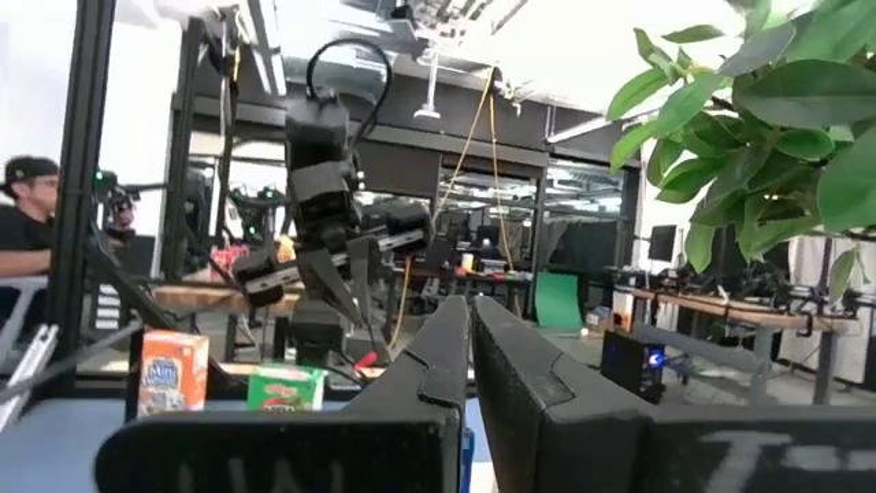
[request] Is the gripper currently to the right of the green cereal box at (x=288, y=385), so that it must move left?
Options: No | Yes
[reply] Yes
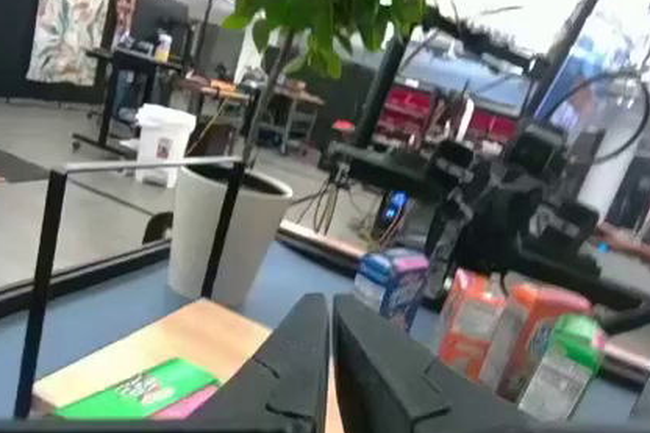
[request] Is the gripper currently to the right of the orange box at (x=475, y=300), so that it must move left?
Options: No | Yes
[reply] No
